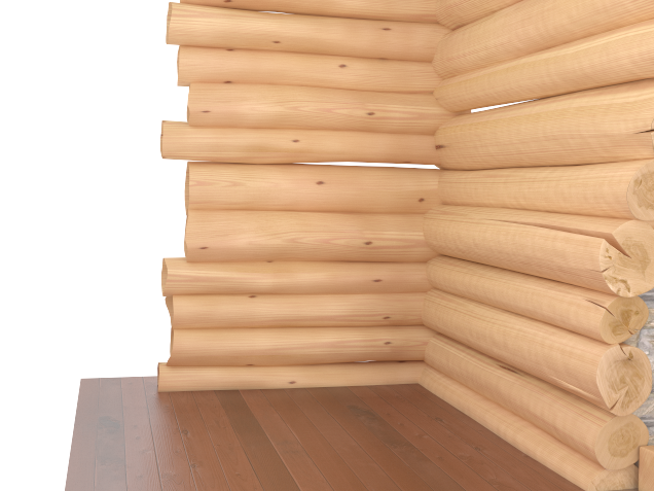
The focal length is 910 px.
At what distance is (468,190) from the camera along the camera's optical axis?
25.0ft

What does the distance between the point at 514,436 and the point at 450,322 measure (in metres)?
1.49

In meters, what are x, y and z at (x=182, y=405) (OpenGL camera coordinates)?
(-1.16, -1.28, -7.43)

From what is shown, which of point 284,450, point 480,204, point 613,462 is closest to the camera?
point 613,462

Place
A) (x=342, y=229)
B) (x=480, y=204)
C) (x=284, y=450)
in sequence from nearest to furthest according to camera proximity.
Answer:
(x=284, y=450) < (x=480, y=204) < (x=342, y=229)

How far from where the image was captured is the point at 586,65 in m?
5.54

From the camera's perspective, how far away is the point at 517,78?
21.5 ft

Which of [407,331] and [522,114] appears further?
[407,331]

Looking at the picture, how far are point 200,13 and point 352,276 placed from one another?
8.57 feet

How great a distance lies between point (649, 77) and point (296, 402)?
3.93 metres

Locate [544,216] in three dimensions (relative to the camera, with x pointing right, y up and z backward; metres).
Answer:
(1.48, 0.20, -6.16)

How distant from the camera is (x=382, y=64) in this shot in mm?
8091

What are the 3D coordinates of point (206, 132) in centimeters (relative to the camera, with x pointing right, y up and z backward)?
(-103, 97, -780)

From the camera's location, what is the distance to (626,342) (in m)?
5.46

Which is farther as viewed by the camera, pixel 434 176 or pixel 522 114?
pixel 434 176

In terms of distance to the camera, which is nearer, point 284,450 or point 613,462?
point 613,462

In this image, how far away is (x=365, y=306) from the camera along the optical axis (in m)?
8.23

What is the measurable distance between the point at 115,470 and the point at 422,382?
3345 mm

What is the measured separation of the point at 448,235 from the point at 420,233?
70 cm

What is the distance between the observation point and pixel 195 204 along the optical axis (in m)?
7.87

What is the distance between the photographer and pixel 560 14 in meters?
5.81

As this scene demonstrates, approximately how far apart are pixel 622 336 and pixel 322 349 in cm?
332

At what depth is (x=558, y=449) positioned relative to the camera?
5.89 m
